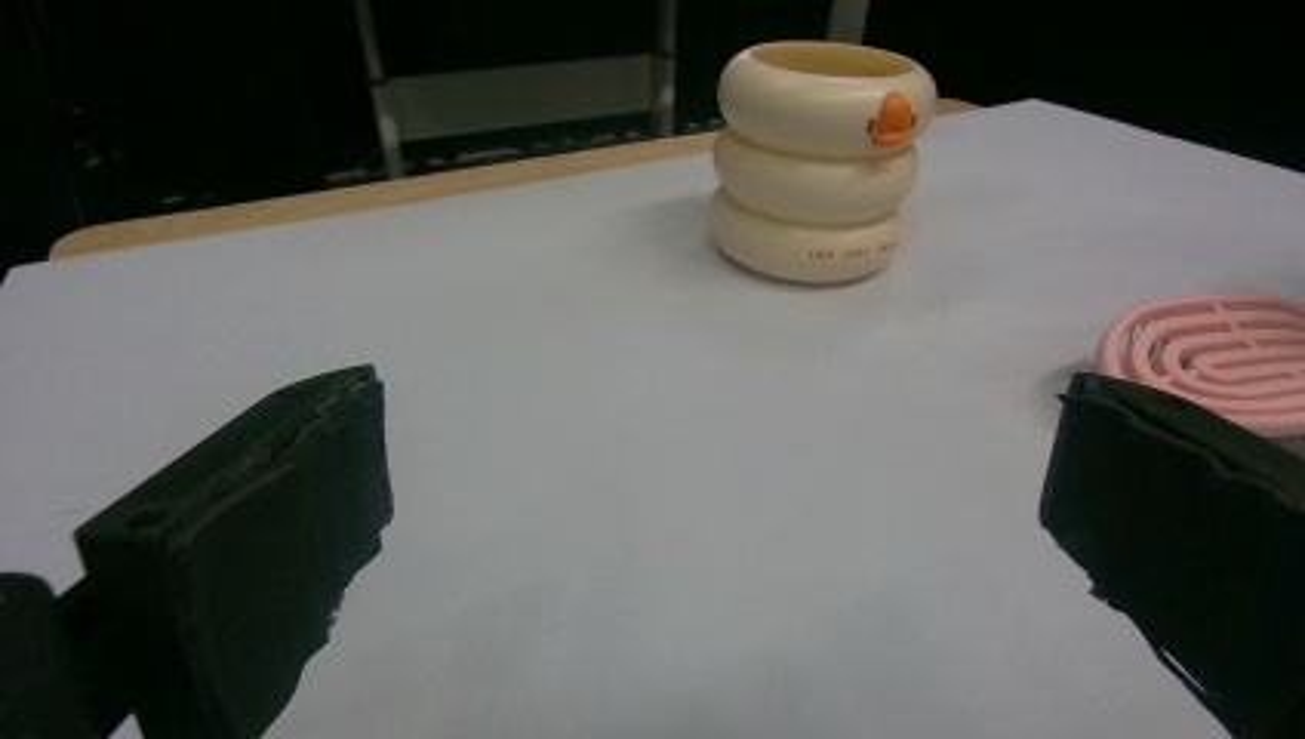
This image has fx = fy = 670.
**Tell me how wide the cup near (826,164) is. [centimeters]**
approx. 9.6 centimeters

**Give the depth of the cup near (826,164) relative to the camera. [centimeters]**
approx. 30.1 centimeters

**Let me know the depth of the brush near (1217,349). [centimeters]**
approx. 24.9 centimeters

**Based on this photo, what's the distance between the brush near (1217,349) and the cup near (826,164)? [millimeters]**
approx. 167 millimeters

